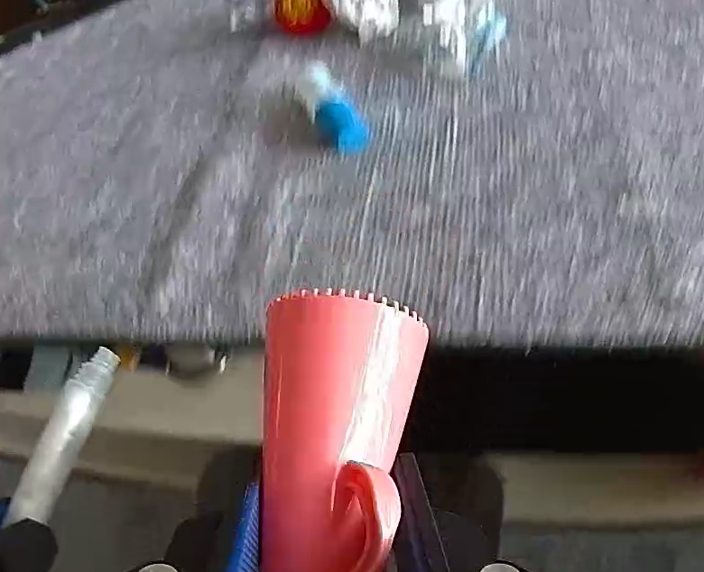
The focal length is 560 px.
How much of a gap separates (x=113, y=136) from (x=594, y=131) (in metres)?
0.276

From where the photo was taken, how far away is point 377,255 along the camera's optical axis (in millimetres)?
205

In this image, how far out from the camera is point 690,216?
0.179 m

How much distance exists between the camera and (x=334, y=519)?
0.331ft

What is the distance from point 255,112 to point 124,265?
0.356 feet

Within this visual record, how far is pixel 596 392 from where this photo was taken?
327 millimetres

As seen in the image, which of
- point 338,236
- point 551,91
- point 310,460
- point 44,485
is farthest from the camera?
point 551,91

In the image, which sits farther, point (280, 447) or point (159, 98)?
point (159, 98)

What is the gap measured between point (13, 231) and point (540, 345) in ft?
0.995

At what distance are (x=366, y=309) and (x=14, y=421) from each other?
0.514 meters

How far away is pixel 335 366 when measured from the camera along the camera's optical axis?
110 millimetres

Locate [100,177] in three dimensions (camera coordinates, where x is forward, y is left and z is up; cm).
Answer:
(29.9, 14.6, 6.6)

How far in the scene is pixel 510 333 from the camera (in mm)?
172

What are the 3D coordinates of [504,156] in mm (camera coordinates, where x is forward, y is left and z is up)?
(219, -63, 54)

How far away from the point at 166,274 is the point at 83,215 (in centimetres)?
9.1

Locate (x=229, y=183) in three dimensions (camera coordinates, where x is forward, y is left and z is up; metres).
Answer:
(0.255, 0.057, 0.049)

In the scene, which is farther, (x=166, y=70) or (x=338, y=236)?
(x=166, y=70)

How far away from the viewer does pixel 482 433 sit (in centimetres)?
33.1

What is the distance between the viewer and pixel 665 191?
0.617ft

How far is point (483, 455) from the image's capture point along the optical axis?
324mm

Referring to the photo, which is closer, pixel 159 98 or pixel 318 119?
pixel 318 119

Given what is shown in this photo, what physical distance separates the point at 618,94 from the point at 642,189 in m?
0.063

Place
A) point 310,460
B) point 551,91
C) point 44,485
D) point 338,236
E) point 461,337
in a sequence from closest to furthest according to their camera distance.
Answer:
point 310,460, point 44,485, point 461,337, point 338,236, point 551,91
